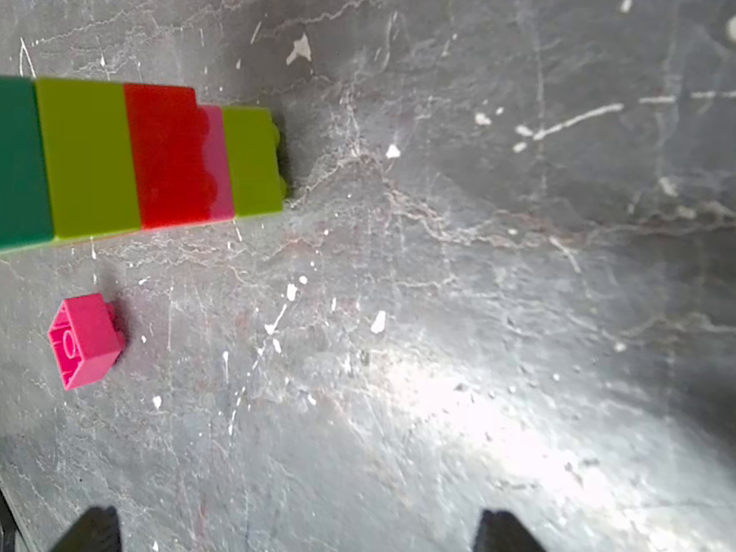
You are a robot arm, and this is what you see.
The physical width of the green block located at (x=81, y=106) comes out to 0.019 m.
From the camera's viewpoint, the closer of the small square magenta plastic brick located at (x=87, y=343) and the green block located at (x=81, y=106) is the green block.
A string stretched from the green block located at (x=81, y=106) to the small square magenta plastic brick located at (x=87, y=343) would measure 0.172 m.
